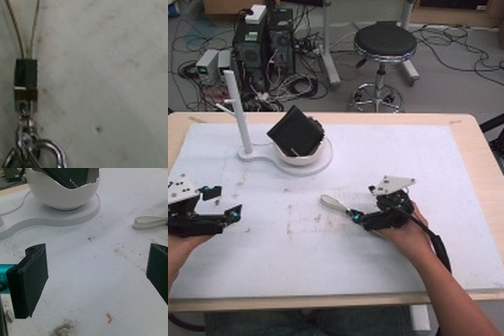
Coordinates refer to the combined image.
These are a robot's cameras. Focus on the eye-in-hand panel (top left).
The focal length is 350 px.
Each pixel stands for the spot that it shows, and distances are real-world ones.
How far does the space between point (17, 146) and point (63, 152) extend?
0.060 ft

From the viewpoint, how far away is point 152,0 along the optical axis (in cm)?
17.3

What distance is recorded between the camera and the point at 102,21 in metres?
0.163

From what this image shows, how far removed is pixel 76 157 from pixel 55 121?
0.016 m

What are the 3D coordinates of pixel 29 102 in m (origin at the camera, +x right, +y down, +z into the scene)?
(-0.019, 0.006, 0.123)

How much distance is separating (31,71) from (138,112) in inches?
1.80

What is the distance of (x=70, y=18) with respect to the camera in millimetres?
162

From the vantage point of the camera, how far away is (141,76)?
14.9 centimetres

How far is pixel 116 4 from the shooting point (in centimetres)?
17.0

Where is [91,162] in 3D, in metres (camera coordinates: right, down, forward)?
(0.003, 0.028, 0.128)

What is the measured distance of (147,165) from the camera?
130 mm

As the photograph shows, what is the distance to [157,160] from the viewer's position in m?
0.131

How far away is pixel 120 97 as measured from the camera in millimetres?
143

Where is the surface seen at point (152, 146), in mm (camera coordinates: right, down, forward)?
(26, 23, 134)

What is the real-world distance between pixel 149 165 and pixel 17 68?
0.060 meters

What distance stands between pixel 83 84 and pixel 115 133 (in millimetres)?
24

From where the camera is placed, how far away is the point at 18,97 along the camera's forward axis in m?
0.122

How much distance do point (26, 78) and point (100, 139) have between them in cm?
3.6
